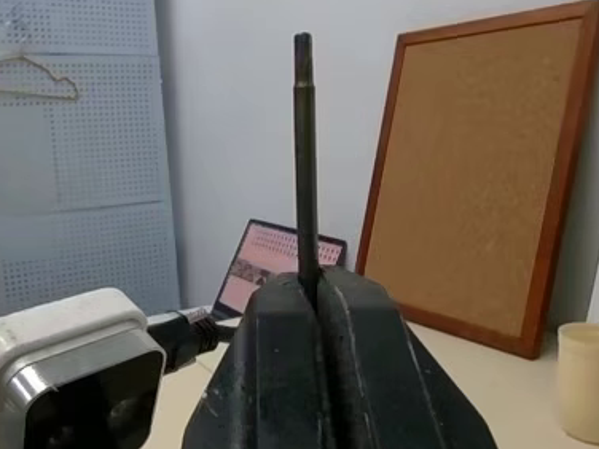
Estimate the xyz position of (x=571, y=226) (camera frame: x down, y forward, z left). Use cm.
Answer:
(0.3, 76.2, -31.7)

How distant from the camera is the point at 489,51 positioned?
81.7 centimetres

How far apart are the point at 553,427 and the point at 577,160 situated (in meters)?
0.306

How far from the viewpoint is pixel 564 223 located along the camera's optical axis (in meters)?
0.705

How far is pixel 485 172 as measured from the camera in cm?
78.7

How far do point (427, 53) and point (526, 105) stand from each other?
19.5cm

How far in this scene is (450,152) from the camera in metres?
0.838

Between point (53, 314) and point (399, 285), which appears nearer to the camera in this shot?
point (53, 314)

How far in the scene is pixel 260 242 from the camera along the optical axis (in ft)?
4.294

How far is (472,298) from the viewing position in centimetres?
76.3

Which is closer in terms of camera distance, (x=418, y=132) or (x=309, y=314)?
(x=309, y=314)

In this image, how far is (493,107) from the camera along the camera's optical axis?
79.9 centimetres

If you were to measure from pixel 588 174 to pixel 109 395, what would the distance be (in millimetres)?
692

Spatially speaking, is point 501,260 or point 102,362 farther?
point 501,260

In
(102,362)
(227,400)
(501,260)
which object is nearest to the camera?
(227,400)

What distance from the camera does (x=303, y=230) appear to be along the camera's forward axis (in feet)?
0.342

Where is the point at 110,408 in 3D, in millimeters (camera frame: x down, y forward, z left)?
(50, 164, 51)

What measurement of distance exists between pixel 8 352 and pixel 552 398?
56.6cm

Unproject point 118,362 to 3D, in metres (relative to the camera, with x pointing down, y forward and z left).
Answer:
(0.036, 0.158, 0.047)

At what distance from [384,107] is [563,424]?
1.777 feet

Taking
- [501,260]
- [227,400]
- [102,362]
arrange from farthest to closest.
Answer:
[501,260] → [102,362] → [227,400]

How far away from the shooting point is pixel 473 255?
77.4 cm
